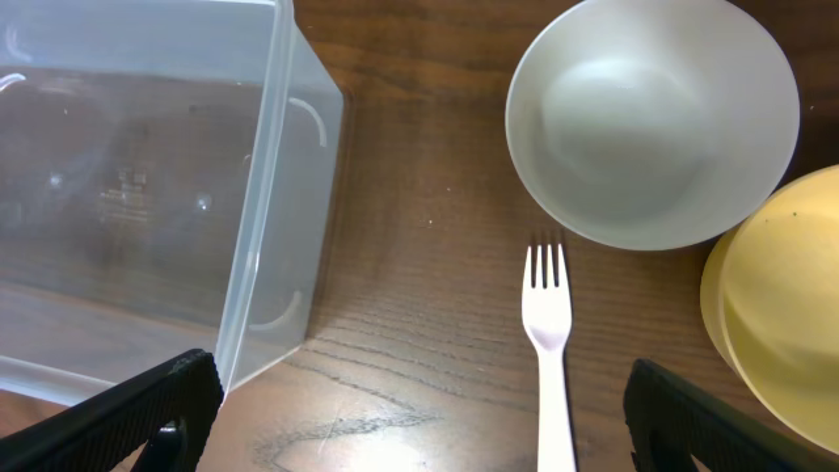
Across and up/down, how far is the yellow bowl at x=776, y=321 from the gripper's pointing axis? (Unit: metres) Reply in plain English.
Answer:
Shift 0.180 metres to the right and 0.056 metres down.
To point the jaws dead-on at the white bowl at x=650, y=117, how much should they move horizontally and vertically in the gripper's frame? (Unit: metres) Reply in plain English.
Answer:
To center the white bowl at x=650, y=117 on the tool axis, the gripper moves 0.126 metres to the right and 0.034 metres up.
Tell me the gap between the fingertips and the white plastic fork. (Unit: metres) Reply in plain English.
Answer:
0.153 metres from the fingertips.
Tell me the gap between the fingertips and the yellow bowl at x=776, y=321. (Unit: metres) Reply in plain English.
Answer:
0.215 metres from the fingertips.
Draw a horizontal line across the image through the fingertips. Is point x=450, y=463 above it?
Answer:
No.
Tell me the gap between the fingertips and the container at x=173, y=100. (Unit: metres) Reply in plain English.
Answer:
0.276 metres from the fingertips.
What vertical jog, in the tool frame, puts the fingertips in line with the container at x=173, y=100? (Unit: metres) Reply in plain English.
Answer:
In the gripper frame, the vertical correction needed to align with the container at x=173, y=100 is 0.035 metres up.
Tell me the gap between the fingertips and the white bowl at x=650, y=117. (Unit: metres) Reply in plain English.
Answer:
0.209 metres from the fingertips.
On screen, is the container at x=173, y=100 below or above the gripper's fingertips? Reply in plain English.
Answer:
In the photo, the container at x=173, y=100 is above the gripper's fingertips.
